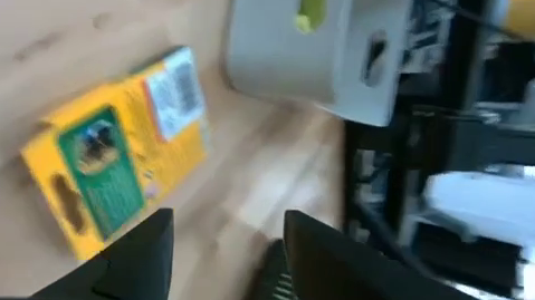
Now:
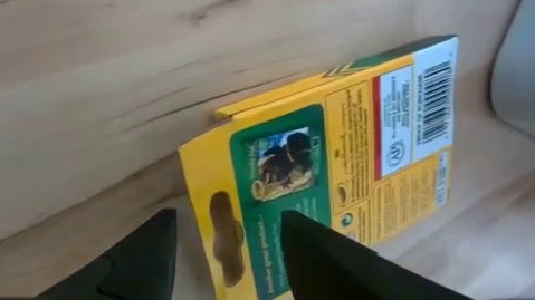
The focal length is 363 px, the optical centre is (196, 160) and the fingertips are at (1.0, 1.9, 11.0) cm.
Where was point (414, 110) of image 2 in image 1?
[175, 96]
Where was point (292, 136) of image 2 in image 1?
[97, 128]
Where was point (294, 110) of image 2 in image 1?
[94, 111]
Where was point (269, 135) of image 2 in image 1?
[81, 130]
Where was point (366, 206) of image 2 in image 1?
[159, 163]
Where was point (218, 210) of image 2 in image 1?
[59, 184]
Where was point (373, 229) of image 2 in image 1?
[170, 177]
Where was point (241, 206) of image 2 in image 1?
[75, 181]
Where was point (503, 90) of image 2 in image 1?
[234, 72]
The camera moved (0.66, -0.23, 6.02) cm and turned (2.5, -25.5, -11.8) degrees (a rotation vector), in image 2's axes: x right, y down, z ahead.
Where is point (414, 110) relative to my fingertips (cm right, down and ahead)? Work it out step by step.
Match in image 1: (175, 96)
Lens distortion: small
Without the rotation = (175, 96) rotated by (-2.5, 25.5, 11.8) degrees = (356, 122)
Shift in x = 356 - 414 = -58 px
Pixels from centre = 356 - 196 = 160 px
Depth = (focal length * move right - pixels from centre * move ahead) / shift = (363 * 0.66 - 160 * 6.02) / (-58) = (239.58 - 963.2) / (-58) = -723.62 / (-58) = 12.5 cm
Right of the camera = (x - centre x) * depth / focal length = (414 - 196) * 12.5 / 363 = 7.5 cm
Down from the camera = (y - centre y) * depth / focal length = (110 - 160) * 12.5 / 363 = -1.7 cm
From the fingertips = (right, down, depth) - fingertips = (7.5, -1.7, 12.5) - (1.0, 1.9, 11.0) = (6.5, -3.6, 1.5) cm
Between the fingers? no
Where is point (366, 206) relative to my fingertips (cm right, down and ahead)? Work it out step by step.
Match in image 1: (159, 163)
Lens distortion: small
Without the rotation = (159, 163) rotated by (-2.5, 25.5, 11.8) degrees = (323, 189)
Shift in x = 323 - 366 = -43 px
Pixels from centre = 323 - 196 = 127 px
Depth = (focal length * move right - pixels from centre * move ahead) / shift = (363 * 0.66 - 127 * 6.02) / (-43) = (239.58 - 764.54) / (-43) = -524.96 / (-43) = 12.2 cm
Right of the camera = (x - centre x) * depth / focal length = (366 - 196) * 12.2 / 363 = 5.7 cm
Down from the camera = (y - centre y) * depth / focal length = (206 - 160) * 12.2 / 363 = 1.5 cm
From the fingertips = (right, down, depth) - fingertips = (5.7, 1.5, 12.2) - (1.0, 1.9, 11.0) = (4.7, -0.4, 1.2) cm
Between the fingers? maybe
